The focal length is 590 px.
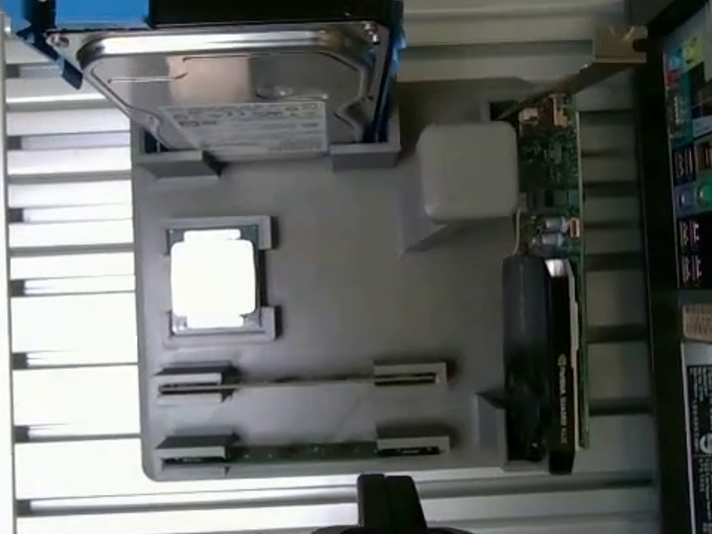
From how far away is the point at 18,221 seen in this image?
0.32 metres

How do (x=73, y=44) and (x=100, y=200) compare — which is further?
(x=100, y=200)

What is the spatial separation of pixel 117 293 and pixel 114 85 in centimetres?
15.2

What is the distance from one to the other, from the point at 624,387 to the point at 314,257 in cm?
18.3

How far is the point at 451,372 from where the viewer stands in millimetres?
311

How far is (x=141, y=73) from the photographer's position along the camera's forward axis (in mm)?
185

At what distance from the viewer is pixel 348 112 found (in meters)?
0.24

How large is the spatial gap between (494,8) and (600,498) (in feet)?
0.91

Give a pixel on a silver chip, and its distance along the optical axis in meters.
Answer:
[217,281], 0.297 meters

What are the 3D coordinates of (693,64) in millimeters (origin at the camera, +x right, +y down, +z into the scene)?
(163, -98, 287)

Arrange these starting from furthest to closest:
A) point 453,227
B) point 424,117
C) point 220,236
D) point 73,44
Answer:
point 424,117, point 220,236, point 453,227, point 73,44

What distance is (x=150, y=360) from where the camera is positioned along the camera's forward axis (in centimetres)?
30.8

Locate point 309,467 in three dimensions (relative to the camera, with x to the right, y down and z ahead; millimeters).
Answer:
(-23, 99, 288)

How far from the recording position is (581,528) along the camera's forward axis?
0.32 meters

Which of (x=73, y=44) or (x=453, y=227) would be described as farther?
(x=453, y=227)

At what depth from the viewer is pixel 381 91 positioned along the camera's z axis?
227mm

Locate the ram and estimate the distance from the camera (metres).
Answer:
(303,451), 0.299 metres

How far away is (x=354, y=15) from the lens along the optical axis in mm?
167

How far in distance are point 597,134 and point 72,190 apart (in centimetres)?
29.2
